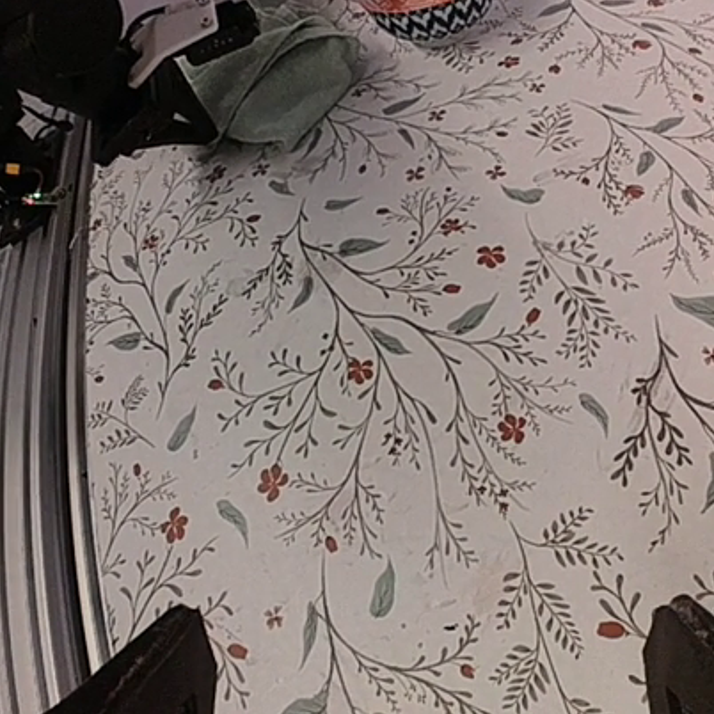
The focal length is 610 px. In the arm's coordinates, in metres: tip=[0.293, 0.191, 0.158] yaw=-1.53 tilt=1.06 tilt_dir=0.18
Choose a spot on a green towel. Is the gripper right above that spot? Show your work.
Green towel: pixel (267, 93)
Going straight down, the gripper lands at: (525, 668)
Error right in the image ≈ -0.149 m
Error up in the image ≈ 0.395 m
Image right, in the arm's axes = (cos(yaw), sin(yaw)) = (cos(-1.53), sin(-1.53)) = (0.041, -0.999)
Image up, in the arm's axes = (-sin(yaw), cos(yaw)) = (0.999, 0.041)
Move = error right · image right + error up · image up = -0.149 · (0.041, -0.999) + 0.395 · (0.999, 0.041) = (0.388, 0.165) m
Target = tip + move = (0.293, 0.191) + (0.388, 0.165) = (0.681, 0.356) m
Length of the move = √(0.388² + 0.165²) = 0.422 m
Lined up (within 0.02 m)? 0.422 ≥ 0.02, so no
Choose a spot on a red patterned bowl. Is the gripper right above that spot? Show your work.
Red patterned bowl: pixel (428, 9)
Going straight down, the gripper lands at: (525, 668)
Error right in the image ≈ -0.013 m
Error up in the image ≈ 0.421 m
Image right, in the arm's axes = (cos(yaw), sin(yaw)) = (cos(-1.53), sin(-1.53)) = (0.041, -0.999)
Image up, in the arm's axes = (-sin(yaw), cos(yaw)) = (0.999, 0.041)
Move = error right · image right + error up · image up = -0.013 · (0.041, -0.999) + 0.421 · (0.999, 0.041) = (0.420, 0.030) m
Target = tip + move = (0.293, 0.191) + (0.420, 0.030) = (0.713, 0.221) m
Length of the move = √(0.420² + 0.030²) = 0.421 m
Lined up (within 0.02 m)? 0.421 ≥ 0.02, so no
